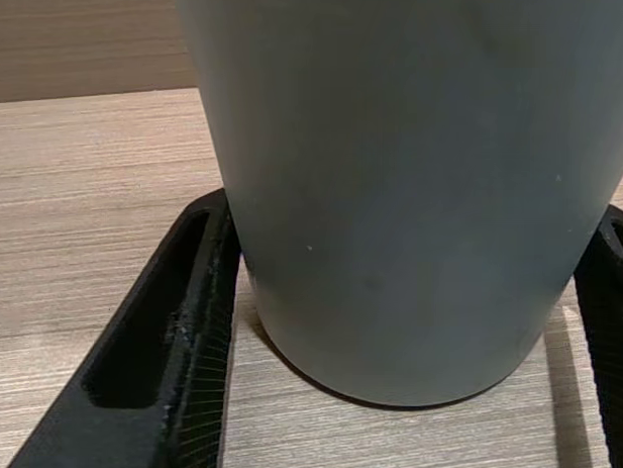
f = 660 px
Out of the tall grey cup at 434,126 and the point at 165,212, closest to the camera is the tall grey cup at 434,126.
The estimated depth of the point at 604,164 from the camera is 7.8 cm.
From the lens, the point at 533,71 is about 6.1 cm away.
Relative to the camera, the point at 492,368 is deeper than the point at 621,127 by 3.8 cm.
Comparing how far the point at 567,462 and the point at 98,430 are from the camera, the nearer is the point at 98,430.
